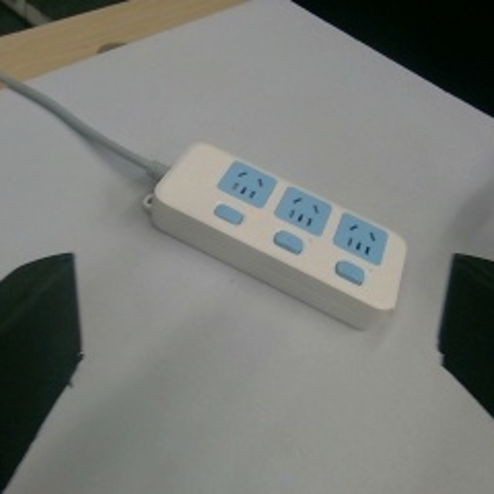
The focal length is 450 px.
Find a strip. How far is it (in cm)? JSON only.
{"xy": [283, 227], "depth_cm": 28.8}
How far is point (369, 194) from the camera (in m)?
0.37
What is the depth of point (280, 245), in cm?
27.9
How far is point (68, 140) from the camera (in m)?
0.34
